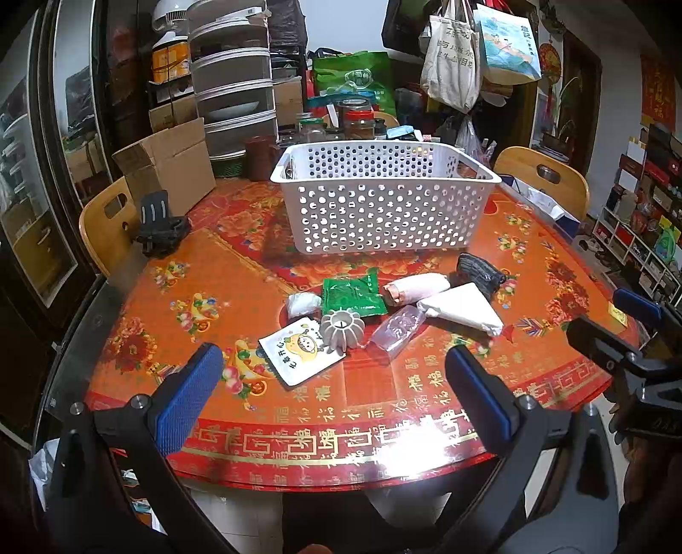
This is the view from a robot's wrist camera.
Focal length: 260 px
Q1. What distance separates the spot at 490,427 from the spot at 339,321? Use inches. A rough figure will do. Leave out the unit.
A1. 7

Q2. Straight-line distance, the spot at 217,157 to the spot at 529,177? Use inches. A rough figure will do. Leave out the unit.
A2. 40

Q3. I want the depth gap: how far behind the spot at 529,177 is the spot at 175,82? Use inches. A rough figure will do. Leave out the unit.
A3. 6

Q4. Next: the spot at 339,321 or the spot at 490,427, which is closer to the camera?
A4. spot at 490,427

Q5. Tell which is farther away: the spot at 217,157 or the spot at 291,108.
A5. spot at 291,108

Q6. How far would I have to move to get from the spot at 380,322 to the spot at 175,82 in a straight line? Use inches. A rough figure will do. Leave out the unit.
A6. 54

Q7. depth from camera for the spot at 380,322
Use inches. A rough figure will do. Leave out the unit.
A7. 11

